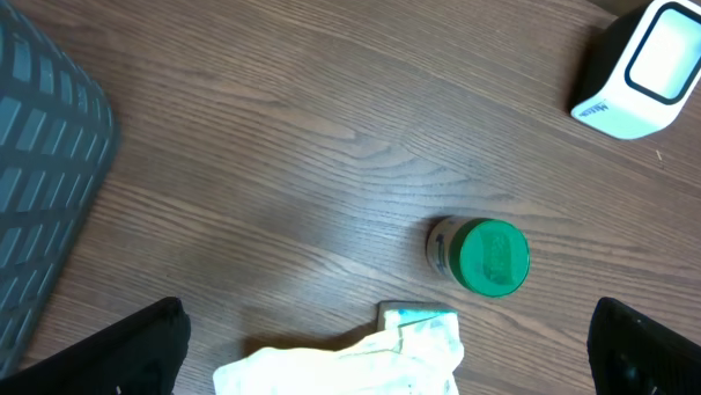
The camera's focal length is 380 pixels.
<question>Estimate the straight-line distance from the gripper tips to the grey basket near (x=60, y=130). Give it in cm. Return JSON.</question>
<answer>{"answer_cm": 24.1}</answer>
